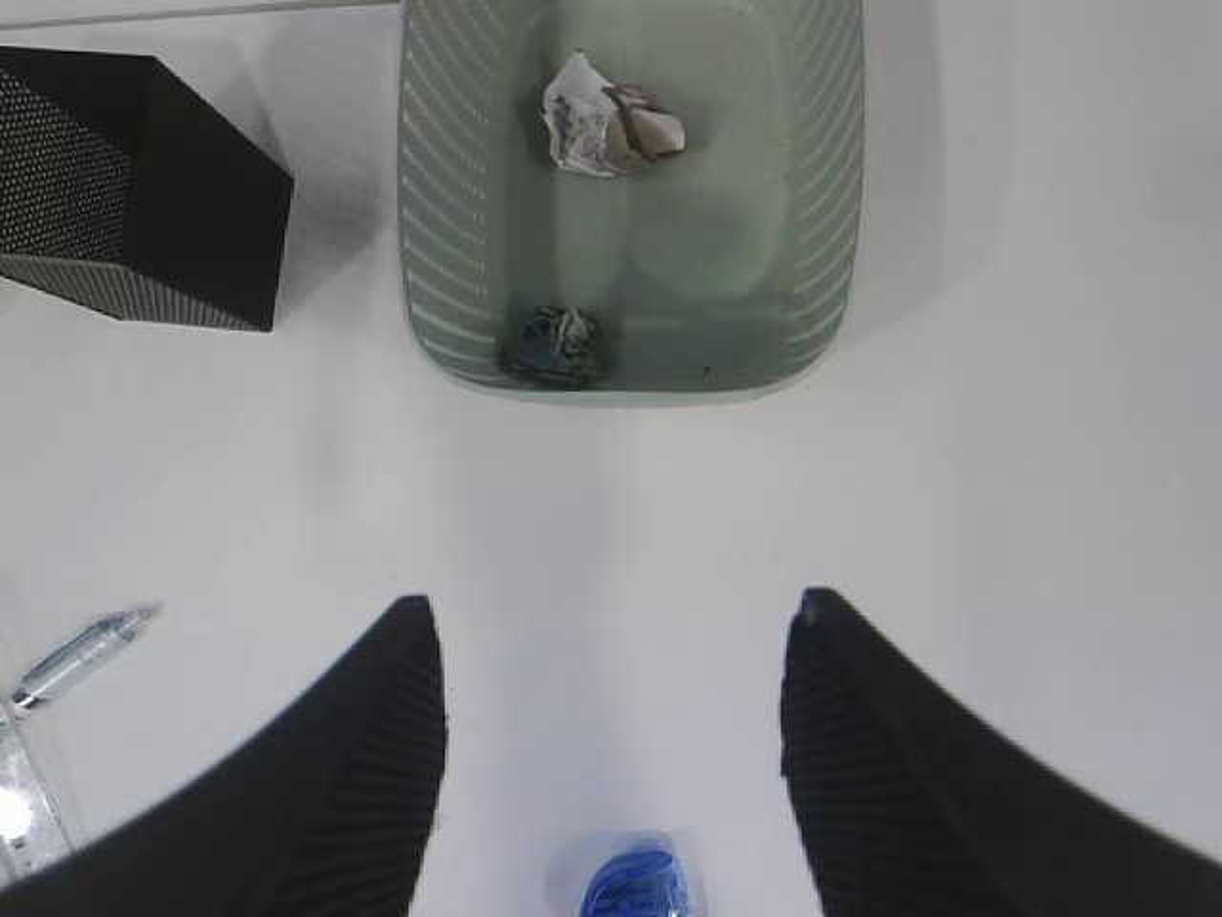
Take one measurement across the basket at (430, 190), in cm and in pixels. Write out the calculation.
Real size ≈ 15.7 cm
Opposite edges: (398, 200), (860, 200)
Size in the image = 860 - 398 = 462 px
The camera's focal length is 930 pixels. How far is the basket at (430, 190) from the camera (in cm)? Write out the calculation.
Depth = focal length * real size / size in the image = 930 * 15.7 / 462 = 31.6 cm
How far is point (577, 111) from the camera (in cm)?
39.6
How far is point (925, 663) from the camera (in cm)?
36.8
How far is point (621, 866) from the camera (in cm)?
36.2
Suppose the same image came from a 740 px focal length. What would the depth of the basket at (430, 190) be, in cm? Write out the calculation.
Depth = focal length * real size / size in the image = 740 * 15.7 / 462 = 25.1 cm
